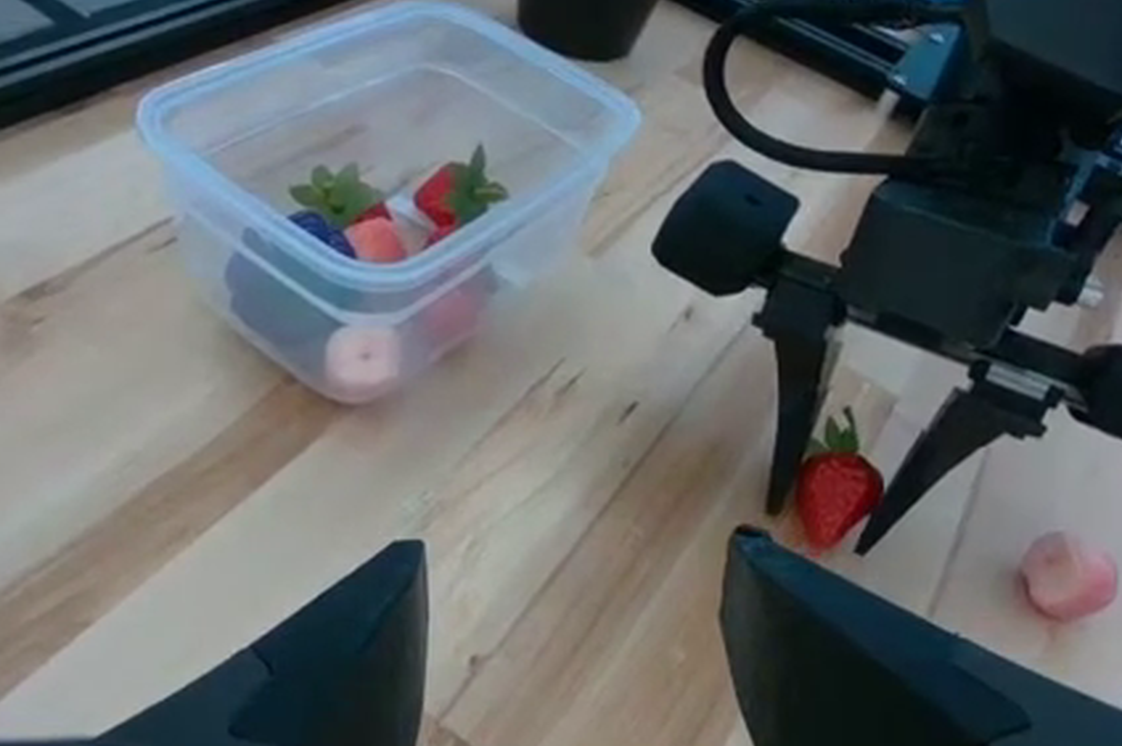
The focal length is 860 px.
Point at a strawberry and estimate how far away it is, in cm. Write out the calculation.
Position in the image: (837, 496)
Edges: (797, 496), (869, 463)
Size in pixels = sqrt((869 - 797)**2 + (496 - 463)**2) = 79 px
Real size ~ 2.9 cm
Depth = focal length * real size / size in pixels = 860 * 2.9 / 79 = 31.6 cm
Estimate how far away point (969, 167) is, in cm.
25.0
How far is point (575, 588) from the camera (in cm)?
29.6
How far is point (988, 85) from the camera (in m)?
0.25
